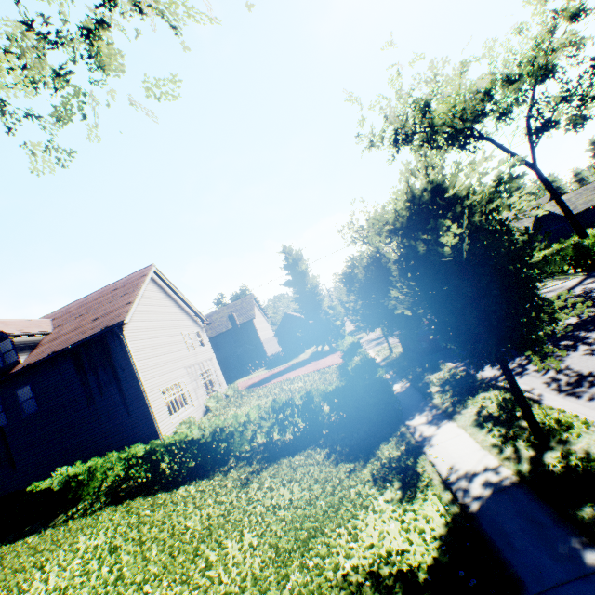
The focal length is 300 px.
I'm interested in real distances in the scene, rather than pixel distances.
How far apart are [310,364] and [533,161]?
26.1 meters

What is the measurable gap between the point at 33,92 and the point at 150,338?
51.9 feet

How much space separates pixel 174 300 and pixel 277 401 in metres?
15.3

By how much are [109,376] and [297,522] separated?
14018 mm

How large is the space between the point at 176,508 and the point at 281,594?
529cm

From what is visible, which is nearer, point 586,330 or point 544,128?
point 586,330

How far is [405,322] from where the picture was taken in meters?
13.1

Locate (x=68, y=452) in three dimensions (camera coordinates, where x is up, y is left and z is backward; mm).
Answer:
(-8374, 12397, -16094)

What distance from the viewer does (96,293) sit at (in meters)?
21.7

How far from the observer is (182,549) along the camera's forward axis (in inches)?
264

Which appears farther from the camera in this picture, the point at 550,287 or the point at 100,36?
the point at 550,287

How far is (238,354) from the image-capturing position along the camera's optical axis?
43906mm

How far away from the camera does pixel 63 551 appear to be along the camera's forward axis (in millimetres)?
8469

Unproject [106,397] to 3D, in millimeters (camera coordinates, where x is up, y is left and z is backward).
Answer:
(-5396, 10315, -16062)

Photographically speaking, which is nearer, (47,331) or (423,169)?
(423,169)

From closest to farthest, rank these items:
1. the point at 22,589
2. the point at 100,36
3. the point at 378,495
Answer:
the point at 378,495, the point at 22,589, the point at 100,36

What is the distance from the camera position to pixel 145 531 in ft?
26.5

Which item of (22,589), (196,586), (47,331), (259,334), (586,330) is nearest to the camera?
(196,586)

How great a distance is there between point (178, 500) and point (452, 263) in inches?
400

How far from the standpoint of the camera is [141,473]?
37.9 ft

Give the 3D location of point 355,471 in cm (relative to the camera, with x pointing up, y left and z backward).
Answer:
(-450, -150, -769)

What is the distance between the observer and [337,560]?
17.2ft

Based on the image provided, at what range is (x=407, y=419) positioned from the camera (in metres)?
9.62
